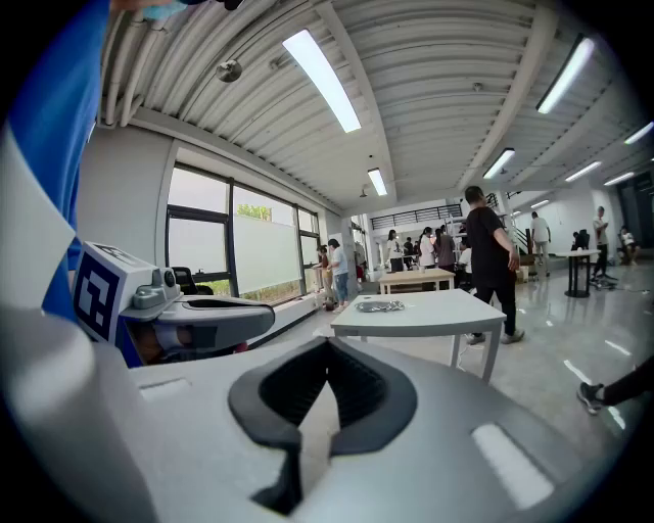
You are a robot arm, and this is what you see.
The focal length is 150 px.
Q1. How far from the camera would you say the surface at (318, 264) is? Roughly is fine.
A1. 4.2 m

Q2. How much is the distance from the surface at (190, 235) to the surface at (318, 264)? Roughly is fine.
A2. 3.0 m

Q3. If I drew a straight line from the surface at (419, 277) to the surface at (231, 164), how long would it be? Roughly is fine.
A3. 3.1 m

